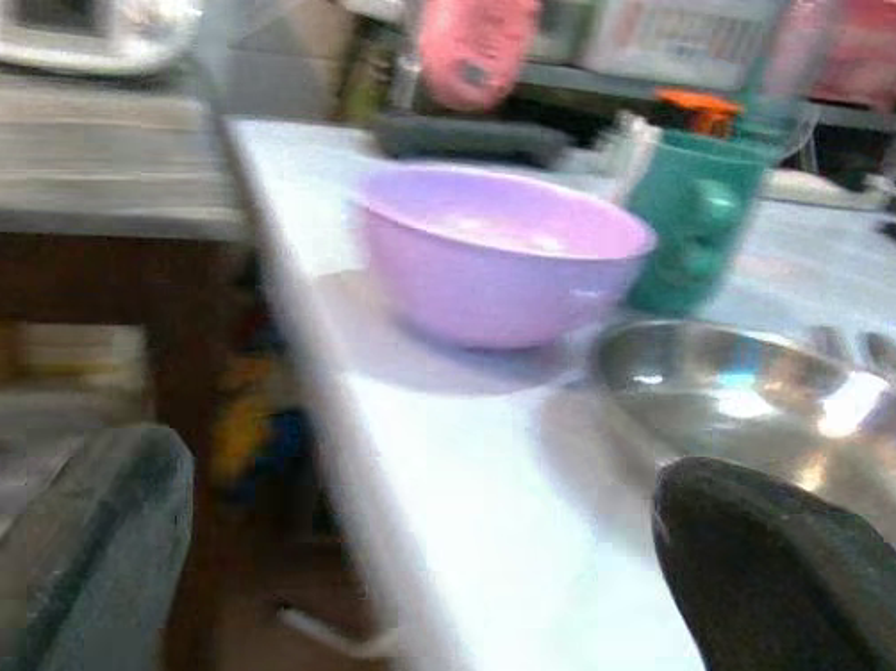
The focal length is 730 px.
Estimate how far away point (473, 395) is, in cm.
32.2
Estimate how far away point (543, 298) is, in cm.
31.5
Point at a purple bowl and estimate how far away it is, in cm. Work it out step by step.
Pixel: (486, 257)
Opposite edges: (363, 236), (628, 286)
Span in the image = √((628 - 363)² + (286 - 236)²) = 270 px
Actual span ≈ 12.3 cm
Depth = focal length · actual span / span in the image = 730 · 12.3 / 270 = 33.3 cm
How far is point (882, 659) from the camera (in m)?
0.061
